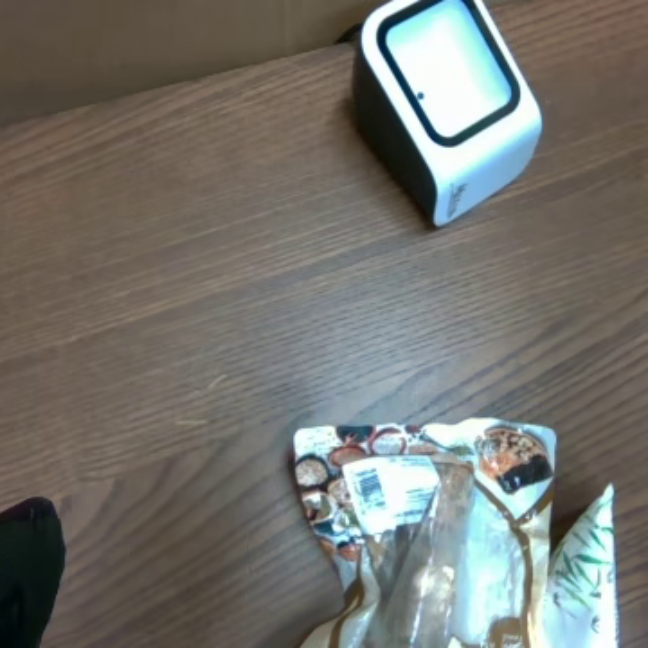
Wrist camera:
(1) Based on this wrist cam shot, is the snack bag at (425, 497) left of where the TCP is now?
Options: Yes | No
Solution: No
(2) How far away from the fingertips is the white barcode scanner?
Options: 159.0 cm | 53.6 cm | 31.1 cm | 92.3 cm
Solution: 31.1 cm
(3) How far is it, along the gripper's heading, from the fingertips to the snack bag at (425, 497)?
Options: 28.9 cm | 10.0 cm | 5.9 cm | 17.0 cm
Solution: 17.0 cm
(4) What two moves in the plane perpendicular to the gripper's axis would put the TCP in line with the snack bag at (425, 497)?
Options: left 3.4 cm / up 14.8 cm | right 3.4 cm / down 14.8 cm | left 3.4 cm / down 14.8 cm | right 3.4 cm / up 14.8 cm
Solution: right 3.4 cm / down 14.8 cm
